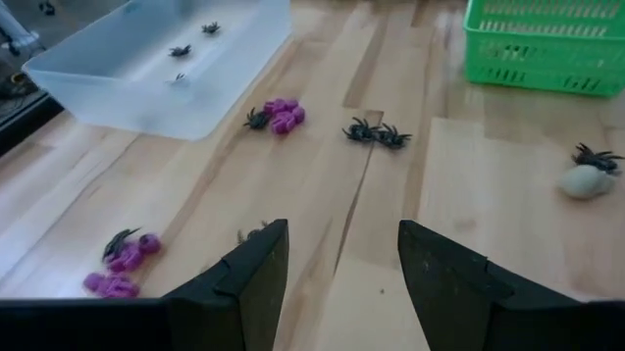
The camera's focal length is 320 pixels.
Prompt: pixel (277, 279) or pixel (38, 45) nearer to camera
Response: Pixel (277, 279).

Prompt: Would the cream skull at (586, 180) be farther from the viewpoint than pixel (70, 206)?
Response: No.

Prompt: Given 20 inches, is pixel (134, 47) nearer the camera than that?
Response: Yes.

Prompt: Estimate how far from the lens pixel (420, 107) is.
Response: 11.7 inches.

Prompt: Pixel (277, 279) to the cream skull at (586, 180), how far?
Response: 8.8 inches.

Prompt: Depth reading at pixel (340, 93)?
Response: 12.8 inches.

